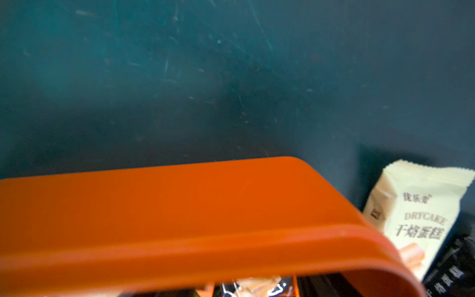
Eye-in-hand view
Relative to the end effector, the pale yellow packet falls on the right.
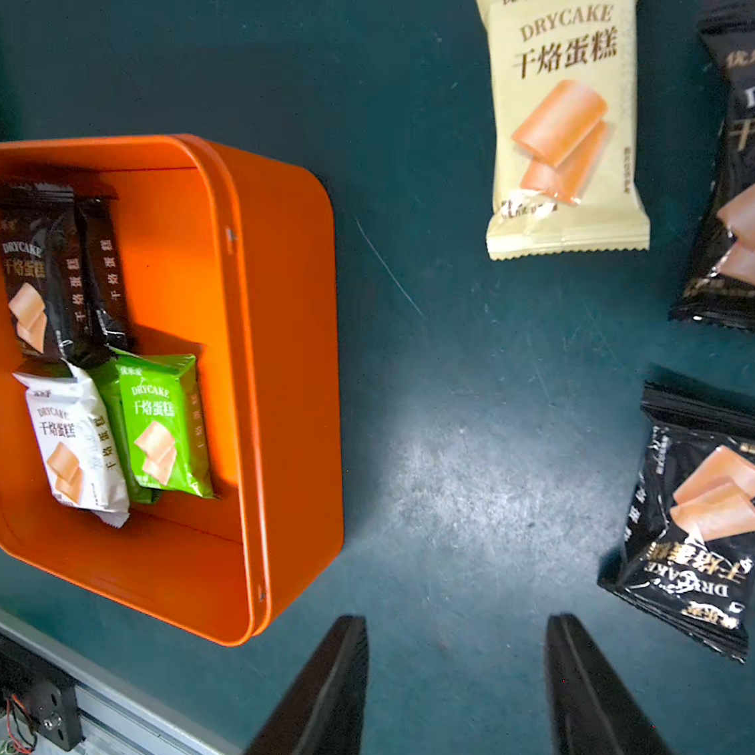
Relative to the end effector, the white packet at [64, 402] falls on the left.
